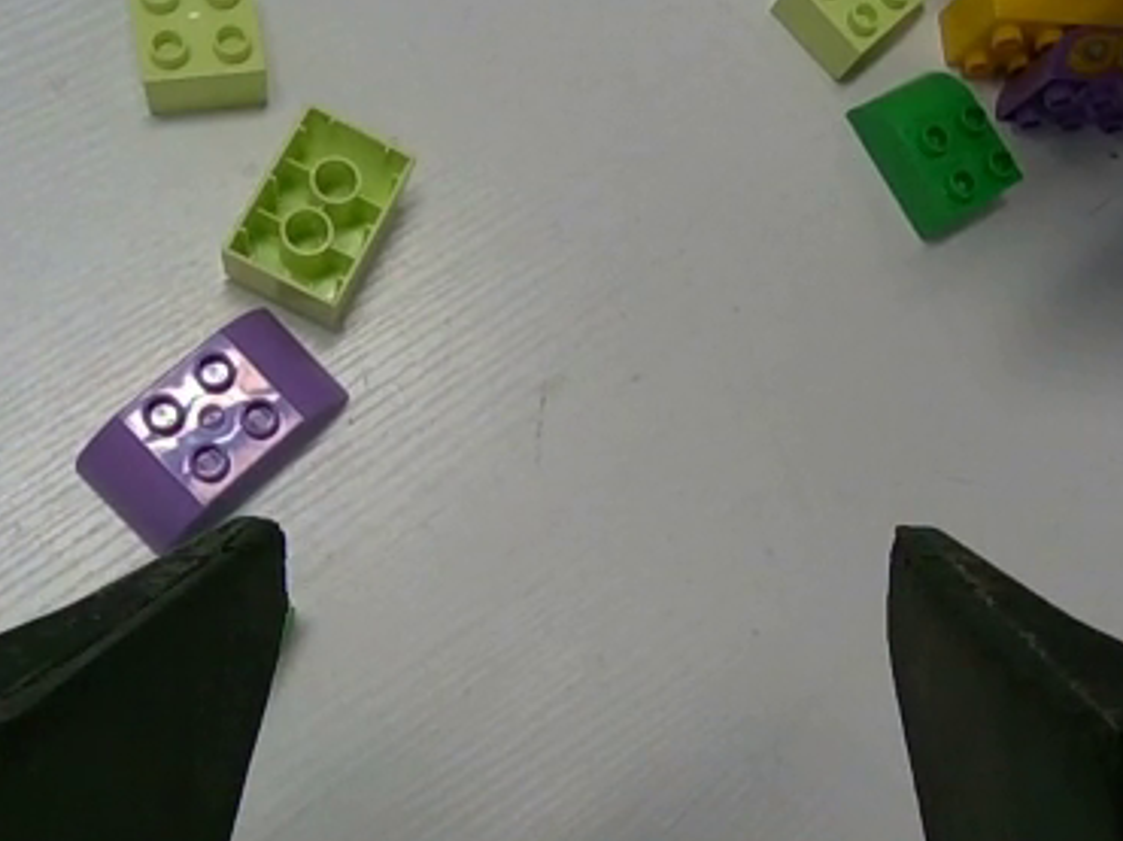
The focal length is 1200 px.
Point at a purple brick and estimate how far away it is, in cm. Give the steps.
Position in the image: (226, 417)
Edge pixels: (117, 512), (302, 350)
Size in pixels = sqrt((302 - 117)**2 + (512 - 350)**2) = 246 px
Real size ~ 6.0 cm
Distance from the camera = focal length * real size / size in pixels = 1200 * 6.0 / 246 = 29.3 cm
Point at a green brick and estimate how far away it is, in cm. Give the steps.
Position in the image: (945, 165)
Edge pixels: (901, 88), (975, 214)
Size in pixels = sqrt((975 - 901)**2 + (214 - 88)**2) = 146 px
Real size ~ 4.5 cm
Distance from the camera = focal length * real size / size in pixels = 1200 * 4.5 / 146 = 37.0 cm
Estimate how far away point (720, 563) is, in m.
0.339
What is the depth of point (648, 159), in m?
0.359
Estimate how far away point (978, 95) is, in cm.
39.6
